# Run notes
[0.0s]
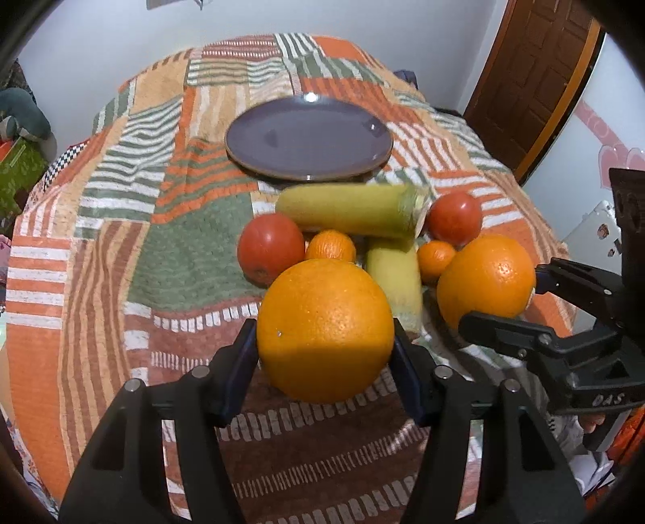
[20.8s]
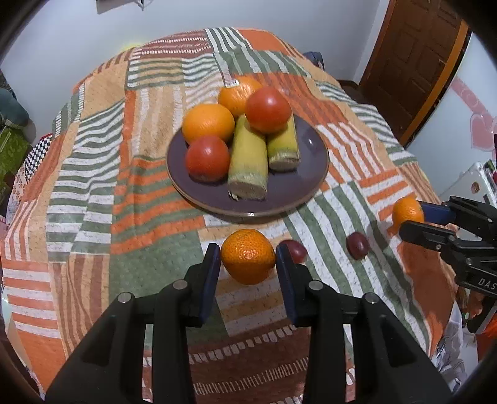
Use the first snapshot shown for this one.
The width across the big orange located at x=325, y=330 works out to 55 millimetres.
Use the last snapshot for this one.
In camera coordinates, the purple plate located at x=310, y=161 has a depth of 213 millimetres.
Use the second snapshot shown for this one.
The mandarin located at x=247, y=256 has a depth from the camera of 108 millimetres.
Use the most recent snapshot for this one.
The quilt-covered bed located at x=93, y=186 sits 189 millimetres from the camera.
